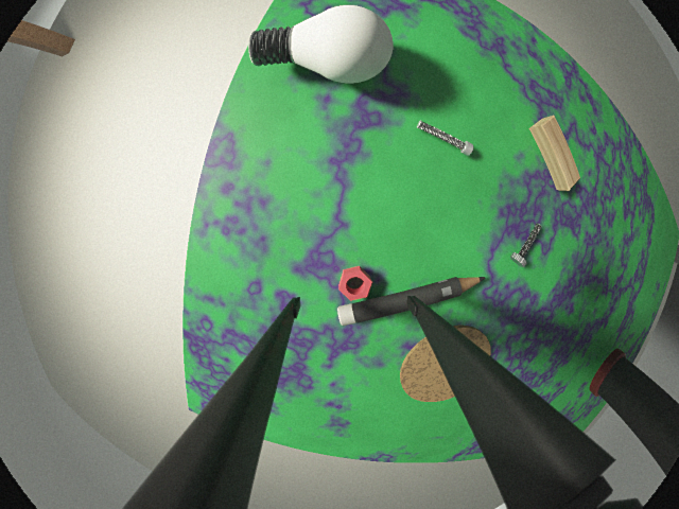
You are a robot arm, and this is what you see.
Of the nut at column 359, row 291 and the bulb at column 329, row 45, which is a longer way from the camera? The nut.
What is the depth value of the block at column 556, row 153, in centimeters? 12.4 cm.
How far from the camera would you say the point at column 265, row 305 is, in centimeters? 17.6 cm.
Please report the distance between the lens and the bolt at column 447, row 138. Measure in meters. 0.137 m.
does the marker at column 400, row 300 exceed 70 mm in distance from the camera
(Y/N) Y.
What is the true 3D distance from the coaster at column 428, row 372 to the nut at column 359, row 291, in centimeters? 10.1 cm.
